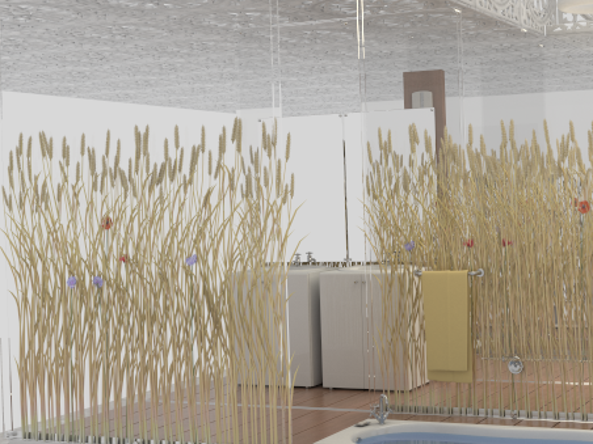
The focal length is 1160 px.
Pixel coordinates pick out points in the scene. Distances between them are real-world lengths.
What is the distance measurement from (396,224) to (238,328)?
4.54ft

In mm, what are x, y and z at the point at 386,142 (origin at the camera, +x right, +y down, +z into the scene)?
(538, -479, 6932)

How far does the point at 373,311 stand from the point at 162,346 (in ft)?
4.63

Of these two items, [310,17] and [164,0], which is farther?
[310,17]

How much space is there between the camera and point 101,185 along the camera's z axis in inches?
251

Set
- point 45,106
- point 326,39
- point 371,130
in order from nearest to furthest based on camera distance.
point 45,106 < point 371,130 < point 326,39

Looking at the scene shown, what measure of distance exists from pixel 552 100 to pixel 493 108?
0.35 metres

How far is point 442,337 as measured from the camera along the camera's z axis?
6.71 m

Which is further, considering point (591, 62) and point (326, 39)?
point (326, 39)

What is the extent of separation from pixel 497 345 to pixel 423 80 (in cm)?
161

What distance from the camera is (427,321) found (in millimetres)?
6756

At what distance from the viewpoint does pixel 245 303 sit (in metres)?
5.97

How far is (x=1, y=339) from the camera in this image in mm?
6731

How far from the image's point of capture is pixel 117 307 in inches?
250

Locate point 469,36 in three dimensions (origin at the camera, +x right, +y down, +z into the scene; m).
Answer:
(1.00, -1.08, 6.66)

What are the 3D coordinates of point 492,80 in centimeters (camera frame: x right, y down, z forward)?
(113, -81, 660)

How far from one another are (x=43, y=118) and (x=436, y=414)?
111 inches

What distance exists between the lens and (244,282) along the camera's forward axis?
5.97 metres

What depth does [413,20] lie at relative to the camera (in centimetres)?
682

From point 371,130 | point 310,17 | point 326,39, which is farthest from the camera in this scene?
point 310,17

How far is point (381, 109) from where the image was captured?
694cm

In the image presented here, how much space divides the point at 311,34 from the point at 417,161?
208 cm
